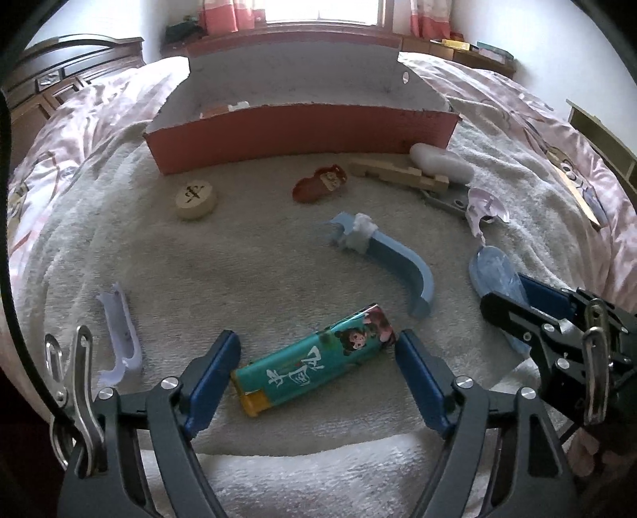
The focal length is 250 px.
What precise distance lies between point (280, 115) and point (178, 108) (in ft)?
0.488

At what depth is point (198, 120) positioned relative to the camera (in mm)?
142

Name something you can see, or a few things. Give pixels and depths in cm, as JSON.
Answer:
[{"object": "curved blue tube", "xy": [394, 259], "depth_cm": 13.2}, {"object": "towel", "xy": [247, 255], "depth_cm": 14.2}, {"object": "teal lighter", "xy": [315, 370], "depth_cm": 10.0}, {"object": "white case", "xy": [440, 163], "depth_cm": 16.2}, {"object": "red box", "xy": [303, 135], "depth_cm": 17.3}, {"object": "red toy", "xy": [321, 183], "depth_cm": 15.7}]

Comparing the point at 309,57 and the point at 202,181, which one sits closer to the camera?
the point at 202,181

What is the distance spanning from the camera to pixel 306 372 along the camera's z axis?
0.327 ft

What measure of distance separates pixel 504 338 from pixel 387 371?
0.281ft

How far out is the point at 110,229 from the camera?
144 mm

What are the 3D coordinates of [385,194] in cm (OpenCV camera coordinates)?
(4.9, -5.4, 17.1)

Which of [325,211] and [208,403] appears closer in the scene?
[208,403]

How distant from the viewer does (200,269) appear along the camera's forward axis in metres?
0.136

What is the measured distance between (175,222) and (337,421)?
16.3 cm

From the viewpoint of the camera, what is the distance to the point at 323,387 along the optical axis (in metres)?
0.108

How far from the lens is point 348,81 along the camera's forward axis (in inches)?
10.33

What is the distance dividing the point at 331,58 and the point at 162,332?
1.123 feet

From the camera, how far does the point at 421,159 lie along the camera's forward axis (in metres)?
0.169

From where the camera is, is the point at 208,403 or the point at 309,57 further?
the point at 309,57

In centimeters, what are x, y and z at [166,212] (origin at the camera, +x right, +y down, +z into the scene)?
(-11.8, -4.3, 15.8)

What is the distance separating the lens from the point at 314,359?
102 millimetres
